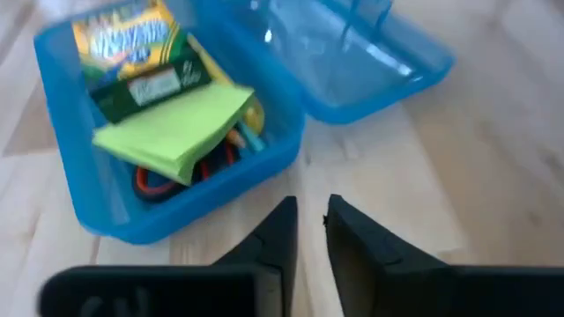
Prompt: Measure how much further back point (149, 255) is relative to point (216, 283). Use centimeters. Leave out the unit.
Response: 13.8

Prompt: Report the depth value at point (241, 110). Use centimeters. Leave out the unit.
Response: 19.4

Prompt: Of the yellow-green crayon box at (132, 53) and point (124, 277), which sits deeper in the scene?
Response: yellow-green crayon box at (132, 53)

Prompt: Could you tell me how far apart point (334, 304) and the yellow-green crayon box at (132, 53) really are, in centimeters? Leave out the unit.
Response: 20.1

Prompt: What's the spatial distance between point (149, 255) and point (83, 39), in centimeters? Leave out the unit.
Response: 15.9

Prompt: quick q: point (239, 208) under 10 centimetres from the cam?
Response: No.

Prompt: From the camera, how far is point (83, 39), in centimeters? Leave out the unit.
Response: 20.2

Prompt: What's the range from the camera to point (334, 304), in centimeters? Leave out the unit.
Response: 15.5

